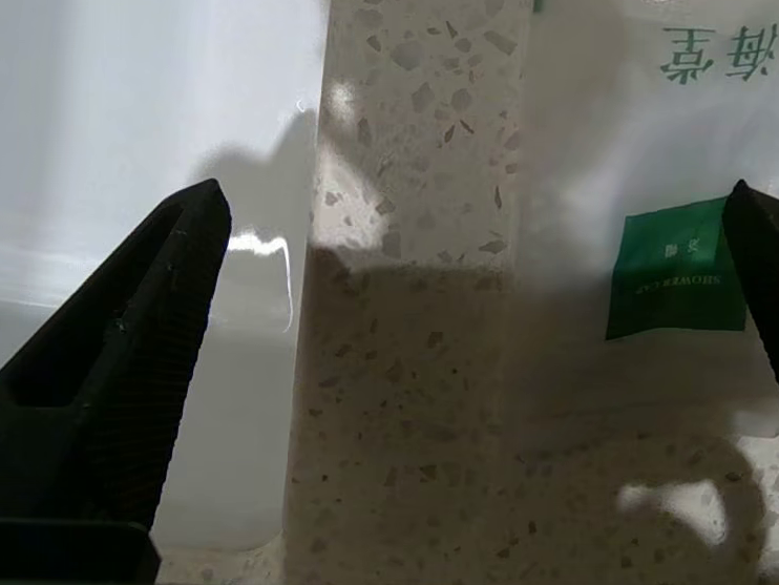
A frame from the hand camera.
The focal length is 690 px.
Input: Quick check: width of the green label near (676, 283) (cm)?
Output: 2.2 cm
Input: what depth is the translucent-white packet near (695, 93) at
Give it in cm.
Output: 12.4 cm
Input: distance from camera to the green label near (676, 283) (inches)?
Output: 5.2 in
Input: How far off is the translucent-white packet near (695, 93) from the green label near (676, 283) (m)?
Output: 0.035 m
